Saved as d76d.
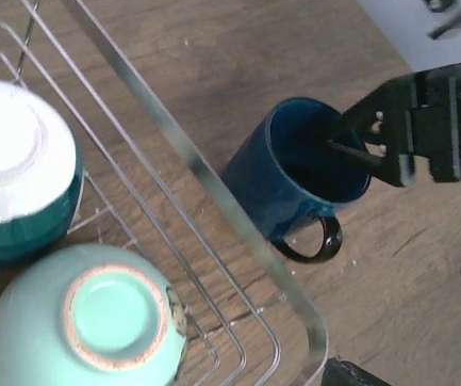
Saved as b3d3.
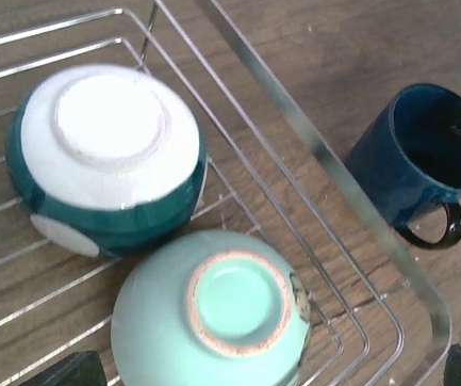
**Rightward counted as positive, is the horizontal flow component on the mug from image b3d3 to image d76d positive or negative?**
negative

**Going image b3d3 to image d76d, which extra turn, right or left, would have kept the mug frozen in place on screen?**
left

